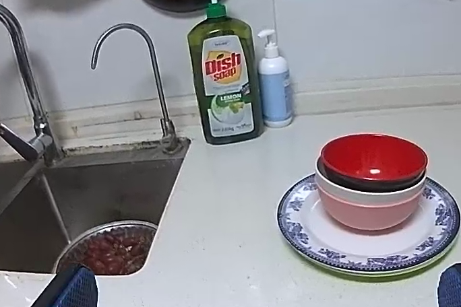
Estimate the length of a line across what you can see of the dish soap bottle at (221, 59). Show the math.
Physical size ~ 10.4 cm
Edge pixels: (192, 64), (253, 55)
Apparent size = sqrt((253 - 192)**2 + (64 - 55)**2) = 62 px
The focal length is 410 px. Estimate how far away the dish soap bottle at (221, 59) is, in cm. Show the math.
Depth = focal length * physical size / apparent size = 410 * 10.4 / 62 = 68.8 cm
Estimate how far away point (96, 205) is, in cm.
79.4
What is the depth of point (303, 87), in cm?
82.2
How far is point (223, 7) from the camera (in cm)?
67.4
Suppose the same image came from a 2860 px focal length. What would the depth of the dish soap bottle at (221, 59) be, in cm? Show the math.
Depth = focal length * physical size / apparent size = 2860 * 10.4 / 62 = 479.7 cm
